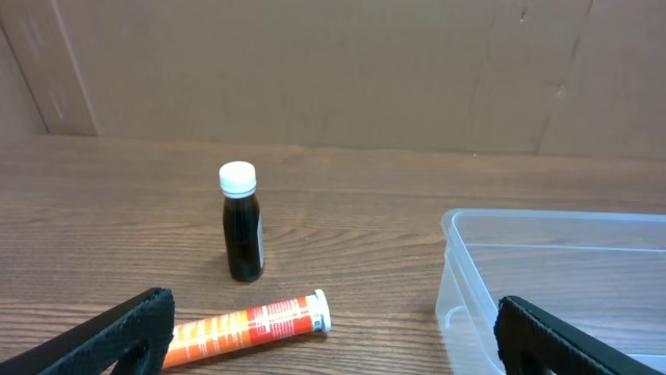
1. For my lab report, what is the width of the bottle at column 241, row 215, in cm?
~3.2 centimetres
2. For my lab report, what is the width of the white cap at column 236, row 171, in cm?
~2.9 centimetres
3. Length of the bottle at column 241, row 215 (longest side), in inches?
~4.6 inches
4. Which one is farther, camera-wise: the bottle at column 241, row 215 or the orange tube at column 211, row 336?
the bottle
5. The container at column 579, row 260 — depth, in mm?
~294 millimetres
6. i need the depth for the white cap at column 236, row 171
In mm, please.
~285 millimetres
